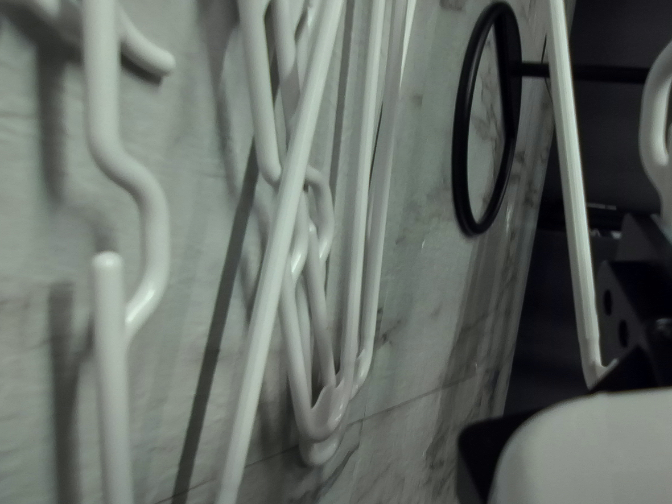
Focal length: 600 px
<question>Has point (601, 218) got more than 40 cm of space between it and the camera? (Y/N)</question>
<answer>Y</answer>
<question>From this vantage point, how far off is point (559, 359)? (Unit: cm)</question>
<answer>79.1 cm</answer>
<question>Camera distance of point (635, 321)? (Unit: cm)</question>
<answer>11.5 cm</answer>
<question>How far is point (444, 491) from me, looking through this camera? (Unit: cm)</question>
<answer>48.2 cm</answer>
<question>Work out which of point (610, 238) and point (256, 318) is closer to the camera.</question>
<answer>point (256, 318)</answer>
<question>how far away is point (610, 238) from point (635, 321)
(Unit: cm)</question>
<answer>74.8 cm</answer>
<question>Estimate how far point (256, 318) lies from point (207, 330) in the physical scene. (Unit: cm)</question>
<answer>1.5 cm</answer>
